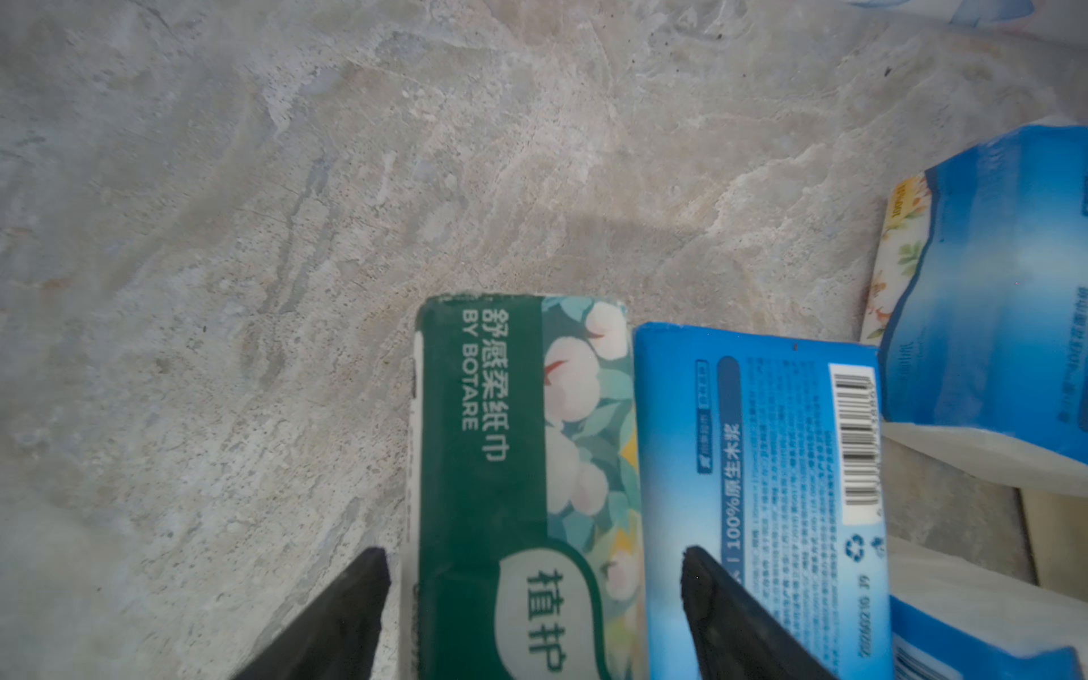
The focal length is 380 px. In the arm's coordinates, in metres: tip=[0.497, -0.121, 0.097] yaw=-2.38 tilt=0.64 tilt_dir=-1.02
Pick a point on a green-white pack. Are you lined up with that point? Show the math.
Green-white pack: pixel (501, 471)
Going straight down, the gripper lands at: (536, 561)
Offset right in the picture ≈ -0.009 m
Offset up in the picture ≈ 0.022 m
Picture right, in the arm's axes = (cos(yaw), sin(yaw)) = (cos(-2.38), sin(-2.38)) = (-0.724, -0.690)
Picture up, in the arm's axes = (-sin(yaw), cos(yaw)) = (0.690, -0.724)
Move = offset right × picture right + offset up × picture up = -0.009 × (-0.724, -0.690) + 0.022 × (0.690, -0.724) = (0.022, -0.010) m
Target = tip + move = (0.497, -0.121) + (0.022, -0.010) = (0.519, -0.131) m
Length of the move = √(0.022² + (-0.010)²) = 0.024 m
Lined up (within 0.02 m)? 0.024 ≥ 0.02, so no
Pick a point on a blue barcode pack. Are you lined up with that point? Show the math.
Blue barcode pack: pixel (759, 471)
Going straight down, the gripper lands at: (536, 561)
Offset right in the picture ≈ 0.069 m
Offset up in the picture ≈ 0.017 m
Picture right, in the arm's axes = (cos(yaw), sin(yaw)) = (cos(-2.38), sin(-2.38)) = (-0.724, -0.690)
Picture up, in the arm's axes = (-sin(yaw), cos(yaw)) = (0.690, -0.724)
Move = offset right × picture right + offset up × picture up = 0.069 × (-0.724, -0.690) + 0.017 × (0.690, -0.724) = (-0.038, -0.060) m
Target = tip + move = (0.497, -0.121) + (-0.038, -0.060) = (0.459, -0.181) m
Length of the move = √((-0.038)² + (-0.060)²) = 0.071 m
Lined up (within 0.02 m)? 0.071 ≥ 0.02, so no
